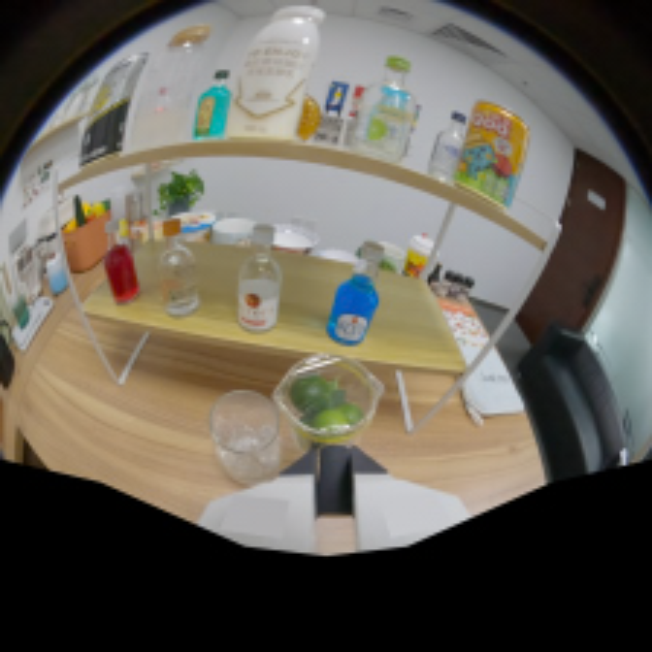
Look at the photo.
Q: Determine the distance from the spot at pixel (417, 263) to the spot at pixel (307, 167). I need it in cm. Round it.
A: 147 cm
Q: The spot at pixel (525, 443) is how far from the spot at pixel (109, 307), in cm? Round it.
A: 74 cm
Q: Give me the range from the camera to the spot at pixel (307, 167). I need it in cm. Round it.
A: 162 cm
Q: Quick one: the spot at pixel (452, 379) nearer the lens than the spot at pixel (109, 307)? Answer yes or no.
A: no
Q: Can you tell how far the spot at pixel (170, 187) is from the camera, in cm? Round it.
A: 103 cm
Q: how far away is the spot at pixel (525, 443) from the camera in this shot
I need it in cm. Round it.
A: 36 cm
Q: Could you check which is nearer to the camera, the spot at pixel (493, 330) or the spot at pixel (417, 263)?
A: the spot at pixel (417, 263)
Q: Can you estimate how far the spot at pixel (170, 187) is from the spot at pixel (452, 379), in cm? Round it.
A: 152 cm
